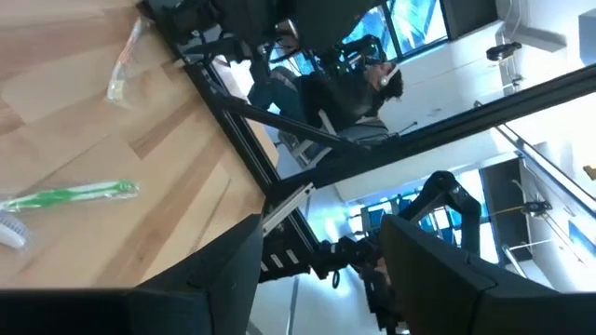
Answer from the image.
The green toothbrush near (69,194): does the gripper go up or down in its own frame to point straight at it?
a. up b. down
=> b
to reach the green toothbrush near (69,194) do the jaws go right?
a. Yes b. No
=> b
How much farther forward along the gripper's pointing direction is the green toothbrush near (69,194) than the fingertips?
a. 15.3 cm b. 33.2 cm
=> a
